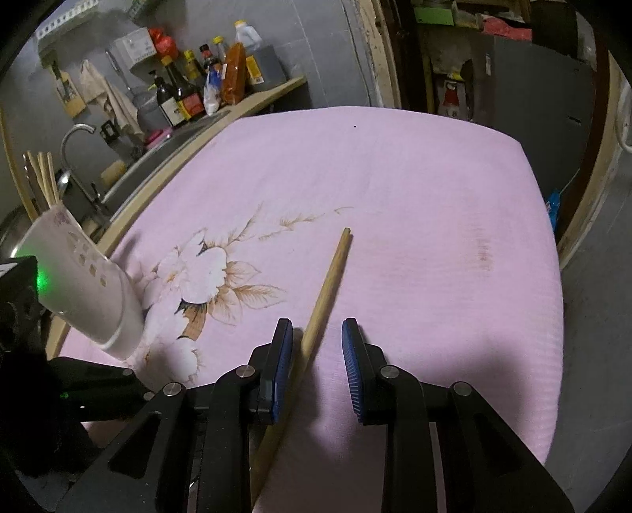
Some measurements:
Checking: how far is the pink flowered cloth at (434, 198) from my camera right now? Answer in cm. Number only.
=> 15.5
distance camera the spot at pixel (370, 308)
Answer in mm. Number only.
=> 126
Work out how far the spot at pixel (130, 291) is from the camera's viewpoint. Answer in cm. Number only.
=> 18.7
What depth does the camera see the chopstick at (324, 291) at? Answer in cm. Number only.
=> 13.4
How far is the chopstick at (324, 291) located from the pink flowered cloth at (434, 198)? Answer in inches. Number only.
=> 4.1
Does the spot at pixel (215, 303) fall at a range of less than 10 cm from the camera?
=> No
